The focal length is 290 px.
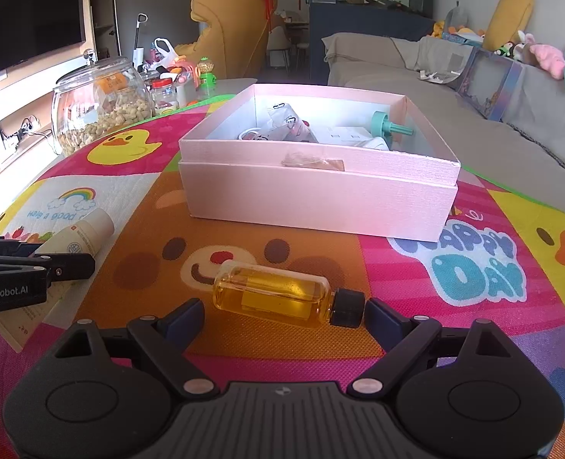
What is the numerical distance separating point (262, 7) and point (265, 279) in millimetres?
2064

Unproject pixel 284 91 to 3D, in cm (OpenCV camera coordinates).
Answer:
(0.3, -17.0, 32.5)

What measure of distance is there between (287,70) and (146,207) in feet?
12.55

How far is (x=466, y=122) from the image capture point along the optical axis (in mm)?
691

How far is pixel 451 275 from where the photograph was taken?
0.570 ft

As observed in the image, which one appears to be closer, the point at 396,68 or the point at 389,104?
the point at 389,104

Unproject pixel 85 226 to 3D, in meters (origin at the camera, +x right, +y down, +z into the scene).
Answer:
(-0.149, -0.003, 0.180)

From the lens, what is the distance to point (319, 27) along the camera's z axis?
1.73 meters

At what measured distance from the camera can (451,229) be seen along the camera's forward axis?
0.701 ft

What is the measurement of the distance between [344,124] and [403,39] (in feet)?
6.34

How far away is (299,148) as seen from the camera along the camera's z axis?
6.90 inches

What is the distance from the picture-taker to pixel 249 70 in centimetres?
202.9

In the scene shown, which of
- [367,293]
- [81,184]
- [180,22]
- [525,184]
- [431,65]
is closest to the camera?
[367,293]

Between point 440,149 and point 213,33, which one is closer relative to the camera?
point 440,149

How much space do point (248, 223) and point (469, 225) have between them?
7.78 inches

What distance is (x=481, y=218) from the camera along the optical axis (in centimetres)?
23.6

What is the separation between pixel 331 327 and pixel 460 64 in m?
1.58

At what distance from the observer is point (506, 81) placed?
2.319 ft

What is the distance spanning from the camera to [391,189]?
178 millimetres

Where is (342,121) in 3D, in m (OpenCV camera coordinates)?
(0.075, -0.136, 0.337)

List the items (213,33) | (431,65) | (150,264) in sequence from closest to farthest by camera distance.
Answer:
(150,264) → (431,65) → (213,33)

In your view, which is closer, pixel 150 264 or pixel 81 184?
pixel 150 264

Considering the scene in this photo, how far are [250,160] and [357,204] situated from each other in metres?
0.08
